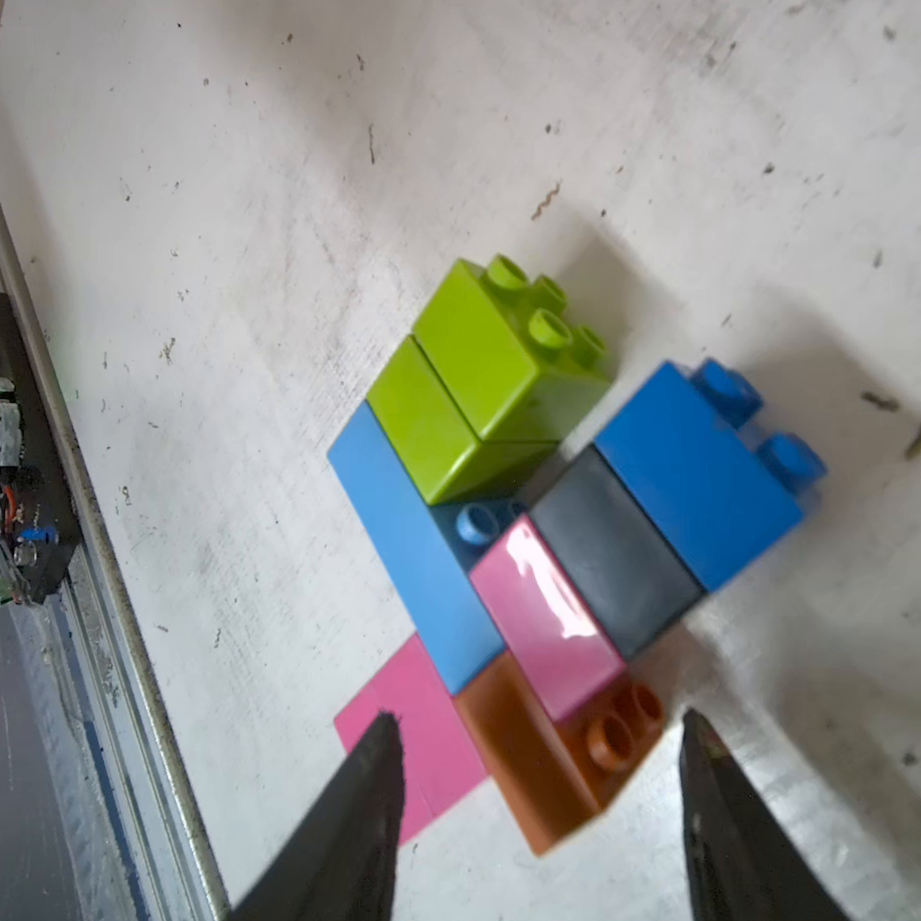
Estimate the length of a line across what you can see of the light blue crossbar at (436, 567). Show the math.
True size: about 6.2 cm
Edges: (356, 411), (486, 664)
Size in the image = sqrt((486 - 356)^2 + (664 - 411)^2) = 284 px
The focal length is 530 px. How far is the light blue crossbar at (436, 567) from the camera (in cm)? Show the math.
Distance = focal length * true size / size in the image = 530 * 6.2 / 284 = 11.6 cm
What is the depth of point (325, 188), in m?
0.174
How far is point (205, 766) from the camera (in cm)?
21.4
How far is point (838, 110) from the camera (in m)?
0.099
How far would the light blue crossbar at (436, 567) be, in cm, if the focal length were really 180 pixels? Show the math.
Distance = focal length * true size / size in the image = 180 * 6.2 / 284 = 3.9 cm
